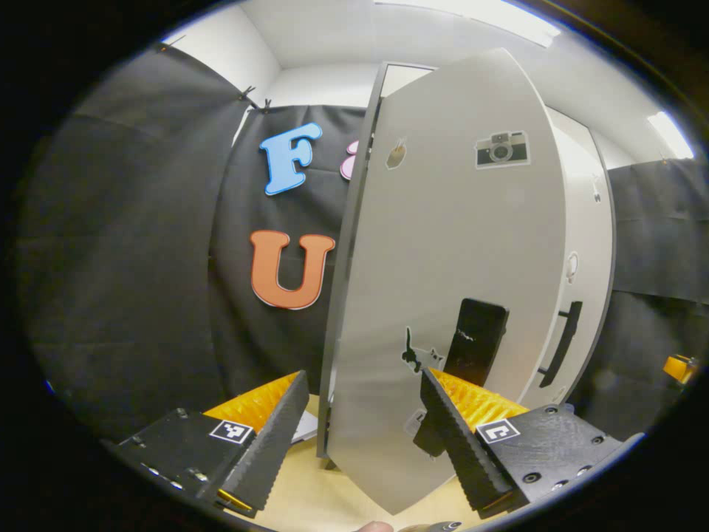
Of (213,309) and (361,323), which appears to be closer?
(361,323)

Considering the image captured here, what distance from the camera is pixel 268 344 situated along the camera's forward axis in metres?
0.89

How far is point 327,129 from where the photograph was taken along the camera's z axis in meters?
0.84

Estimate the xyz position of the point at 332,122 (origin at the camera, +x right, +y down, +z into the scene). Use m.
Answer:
(-0.105, -0.696, 0.833)

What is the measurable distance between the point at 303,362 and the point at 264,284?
40.2 cm

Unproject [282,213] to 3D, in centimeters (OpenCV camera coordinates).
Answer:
(-28.0, -22.8, 86.5)

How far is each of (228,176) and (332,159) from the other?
17.08 inches

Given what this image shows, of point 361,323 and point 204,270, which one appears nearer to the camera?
point 361,323

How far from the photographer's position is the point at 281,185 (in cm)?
85.0

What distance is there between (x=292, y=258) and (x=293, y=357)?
46.4cm

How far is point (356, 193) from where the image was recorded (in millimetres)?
329

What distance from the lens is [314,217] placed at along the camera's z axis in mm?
869

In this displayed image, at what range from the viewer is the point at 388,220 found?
27.5 cm

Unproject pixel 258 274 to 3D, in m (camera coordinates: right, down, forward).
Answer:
(-0.371, 0.036, 0.861)

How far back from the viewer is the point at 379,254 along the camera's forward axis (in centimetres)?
28.3

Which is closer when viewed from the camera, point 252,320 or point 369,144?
point 369,144

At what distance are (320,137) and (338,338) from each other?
2.905 feet

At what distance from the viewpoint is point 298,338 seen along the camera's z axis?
892mm

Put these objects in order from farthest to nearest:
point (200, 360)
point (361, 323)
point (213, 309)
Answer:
point (213, 309) → point (200, 360) → point (361, 323)

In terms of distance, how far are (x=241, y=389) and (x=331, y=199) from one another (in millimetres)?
1046

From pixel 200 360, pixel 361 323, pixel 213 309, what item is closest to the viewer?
pixel 361 323

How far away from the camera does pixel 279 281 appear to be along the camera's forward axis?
2.876 ft

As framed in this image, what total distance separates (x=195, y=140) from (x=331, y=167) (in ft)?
1.81
